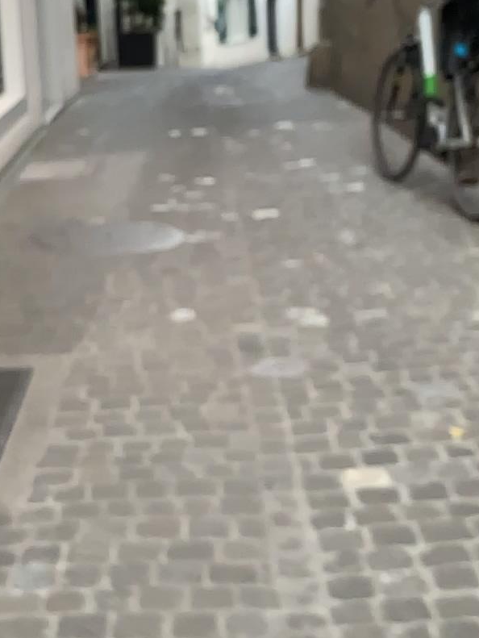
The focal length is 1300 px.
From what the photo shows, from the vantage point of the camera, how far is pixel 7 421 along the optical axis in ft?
12.8

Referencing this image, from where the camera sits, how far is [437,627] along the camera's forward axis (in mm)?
2722

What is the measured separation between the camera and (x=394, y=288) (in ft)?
16.4

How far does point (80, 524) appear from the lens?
3.23 m

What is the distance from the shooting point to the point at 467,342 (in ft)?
14.3

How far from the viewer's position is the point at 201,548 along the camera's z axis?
309 cm

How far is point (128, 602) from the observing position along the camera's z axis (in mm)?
2861

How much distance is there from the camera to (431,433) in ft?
12.0
